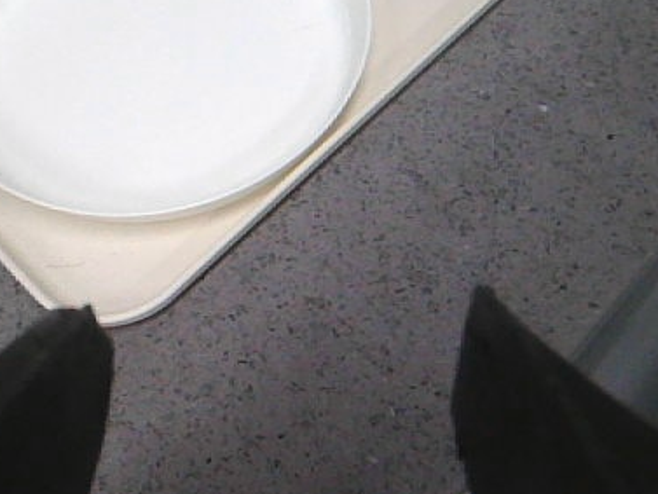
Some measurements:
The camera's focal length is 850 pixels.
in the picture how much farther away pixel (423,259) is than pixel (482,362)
8.0 inches
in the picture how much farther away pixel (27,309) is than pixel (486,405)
7.8 inches
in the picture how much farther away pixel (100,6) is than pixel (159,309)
2.4 inches
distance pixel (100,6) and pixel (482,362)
12.2 inches
